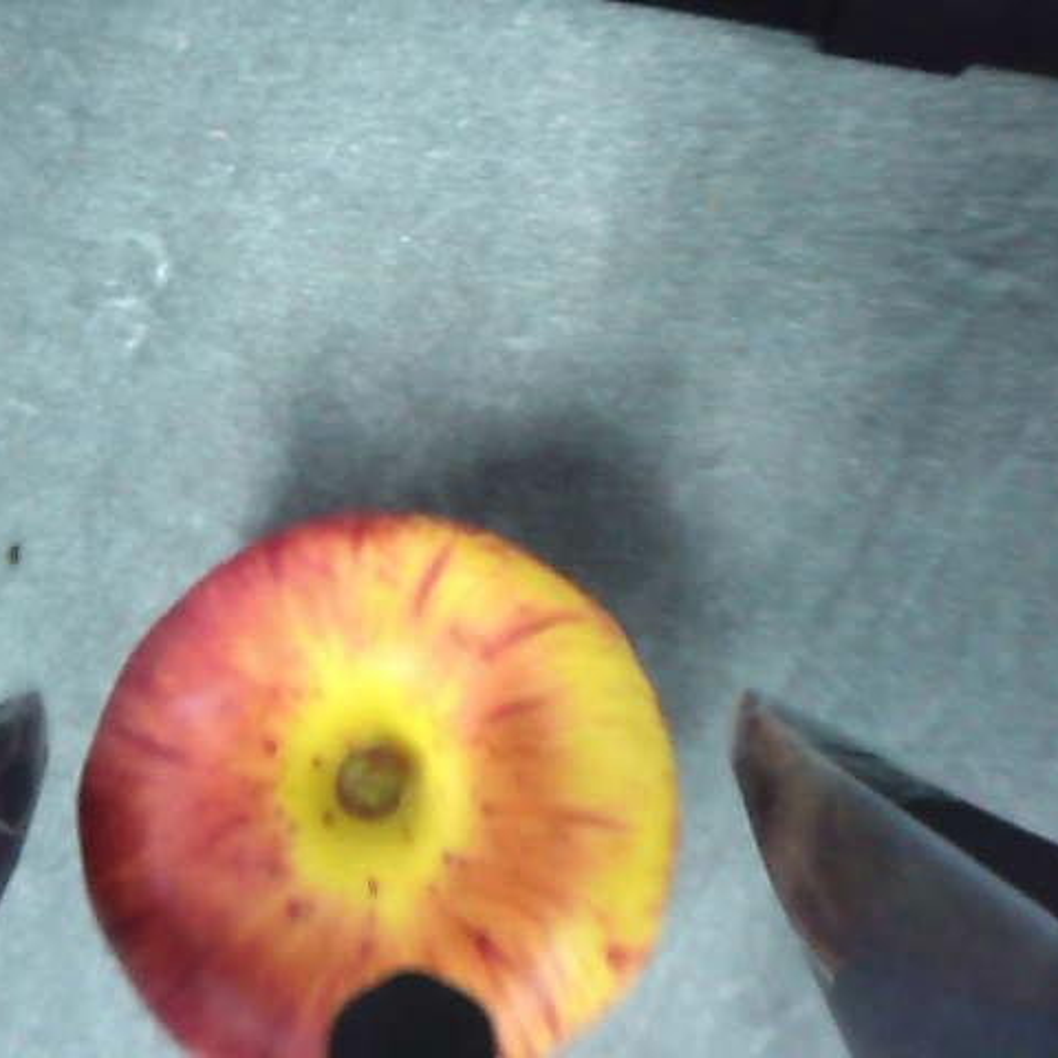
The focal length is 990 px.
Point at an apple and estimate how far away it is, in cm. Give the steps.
Location: (382, 759)
Edges: (82, 785), (675, 785)
Size in the image = 675 - 82 = 593 px
True size: about 6.4 cm
Distance = focal length * true size / size in the image = 990 * 6.4 / 593 = 10.7 cm
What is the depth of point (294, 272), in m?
0.175
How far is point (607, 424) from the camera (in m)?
0.167
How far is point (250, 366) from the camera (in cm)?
17.4
